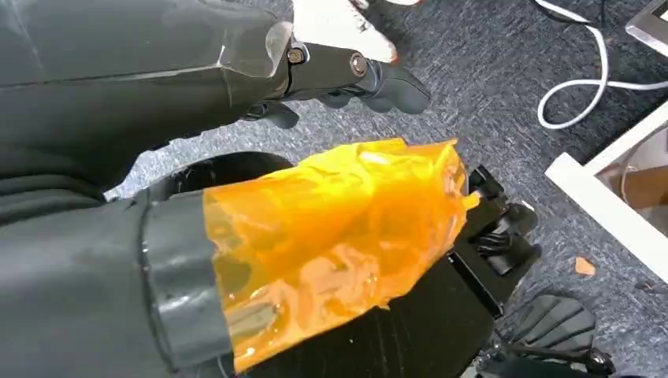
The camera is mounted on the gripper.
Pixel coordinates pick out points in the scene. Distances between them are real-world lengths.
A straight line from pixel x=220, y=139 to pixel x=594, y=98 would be 81.7 cm long.
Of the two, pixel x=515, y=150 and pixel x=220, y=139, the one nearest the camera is pixel x=515, y=150.
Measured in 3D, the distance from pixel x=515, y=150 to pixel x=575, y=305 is 26.1 cm.
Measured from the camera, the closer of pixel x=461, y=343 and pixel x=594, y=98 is pixel x=461, y=343.
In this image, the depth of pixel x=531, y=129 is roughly 56.1 cm.
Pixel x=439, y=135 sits 63.4 cm from the camera.
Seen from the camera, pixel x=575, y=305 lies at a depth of 51.7 cm.
